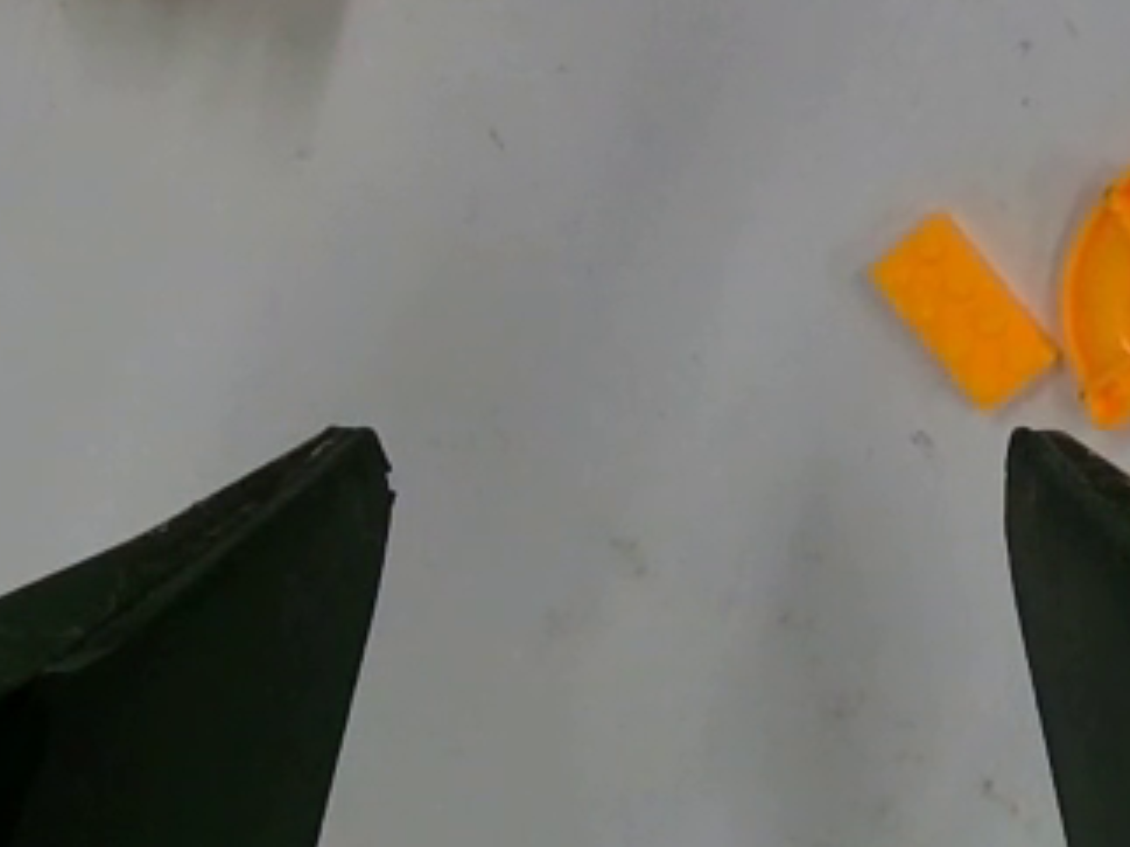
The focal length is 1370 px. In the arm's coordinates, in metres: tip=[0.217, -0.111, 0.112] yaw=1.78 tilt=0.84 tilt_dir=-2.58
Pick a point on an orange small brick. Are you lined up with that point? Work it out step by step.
Orange small brick: pixel (942, 288)
Going straight down, the gripper lands at: (910, 340)
Error right in the image ≈ 0.008 m
Error up in the image ≈ 0.010 m
Image right, in the arm's axes = (cos(yaw), sin(yaw)) = (cos(1.78), sin(1.78)) = (-0.208, 0.978)
Image up, in the arm's axes = (-sin(yaw), cos(yaw)) = (-0.978, -0.208)
Move = error right × image right + error up × image up = 0.008 × (-0.208, 0.978) + 0.010 × (-0.978, -0.208) = (-0.011, 0.006) m
Target = tip + move = (0.217, -0.111) + (-0.011, 0.006) = (0.206, -0.105) m
Length of the move = √((-0.011)² + 0.006²) = 0.013 m
Lined up (within 0.02 m)? 0.013 < 0.02, so yes
